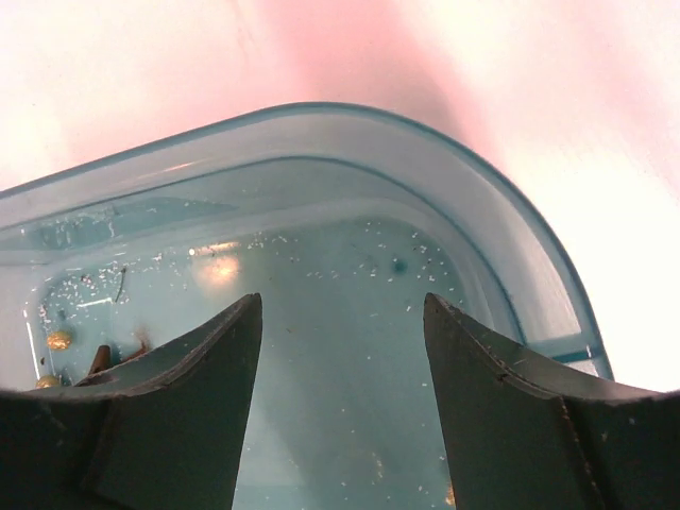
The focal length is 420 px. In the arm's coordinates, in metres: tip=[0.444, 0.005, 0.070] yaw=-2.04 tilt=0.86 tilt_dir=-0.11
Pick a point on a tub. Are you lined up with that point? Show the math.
Tub: pixel (351, 117)
Where the gripper would land if lowered straight down: (381, 283)
Gap right in the picture ≈ -0.012 m
Gap up in the picture ≈ 0.075 m
Picture right, in the arm's axes = (cos(yaw), sin(yaw)) = (cos(-2.04), sin(-2.04)) = (-0.452, -0.892)
Picture up, in the arm's axes = (-sin(yaw), cos(yaw)) = (0.892, -0.452)
Move = gap right * picture right + gap up * picture up = -0.012 * (-0.452, -0.892) + 0.075 * (0.892, -0.452) = (0.072, -0.023) m
New position = tip + move = (0.444, 0.005) + (0.072, -0.023) = (0.516, -0.018) m
Length of the move = sqrt(0.072^2 + (-0.023)^2) = 0.076 m
Lined up (within 0.02 m)? 0.076 >= 0.02, so no
